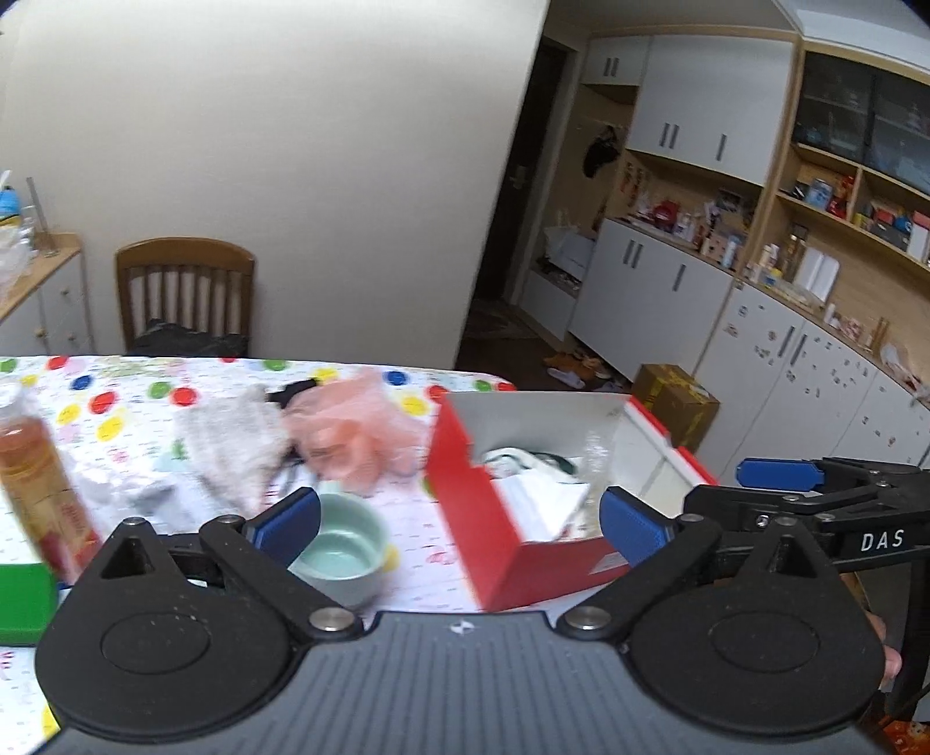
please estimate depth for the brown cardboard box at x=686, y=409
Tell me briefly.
The brown cardboard box at x=686, y=409 has a depth from the camera of 168.9 cm.
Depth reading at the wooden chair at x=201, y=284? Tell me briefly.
Along the camera's viewing axis, the wooden chair at x=201, y=284 is 106.7 cm out.
